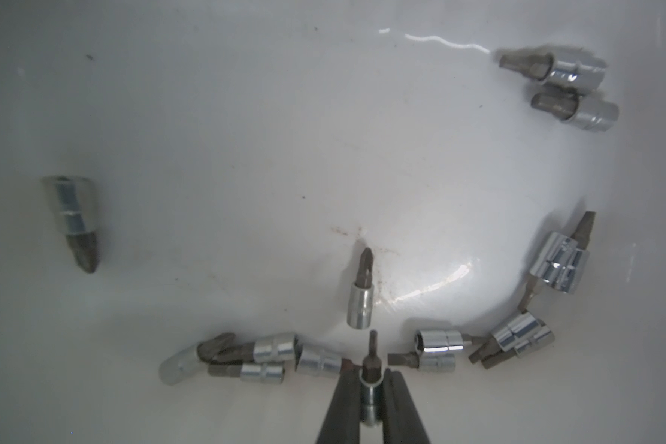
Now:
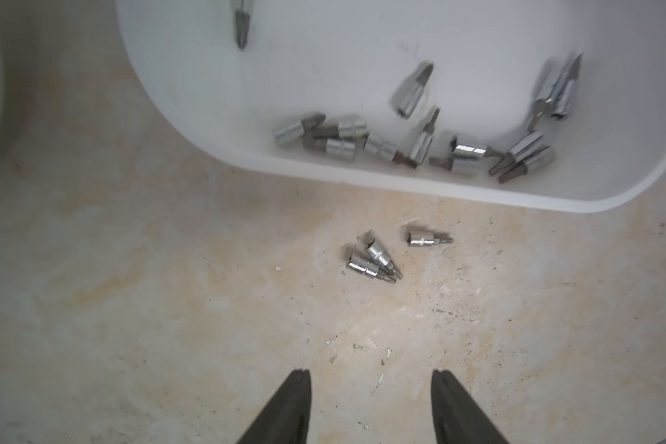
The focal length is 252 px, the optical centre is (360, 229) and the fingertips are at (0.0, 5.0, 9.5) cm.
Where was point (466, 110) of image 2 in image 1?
[433, 290]
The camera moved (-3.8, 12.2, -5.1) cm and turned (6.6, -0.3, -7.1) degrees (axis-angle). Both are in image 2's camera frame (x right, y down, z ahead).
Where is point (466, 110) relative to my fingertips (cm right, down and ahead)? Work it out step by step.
Same point in image 1: (433, 290)
Lens distortion: small
Corrected for the turn = (433, 290) rotated by (-6.6, 0.3, 7.1) degrees = (427, 331)
Parallax in y = 331 − 110 = 221 px
Pixels from centre = 331 − 229 = 102 px
Depth = (focal length × move down − pixels from centre × move ahead) / parallax = (252 × 12.2 − 102 × (-5.1)) / 221 = (3074.4 − (-520.2)) / 221 = 3594.6 / 221 = 16.3 cm
Right of the camera ≈ 6.8 cm
Down from the camera ≈ -7.2 cm
Offset = (right, down, depth) − fingertips = (6.8, -7.2, 16.3) − (0.0, 5.0, 9.5) = (6.8, -12.2, 6.8) cm
Would the fingertips close on that exact spot? no
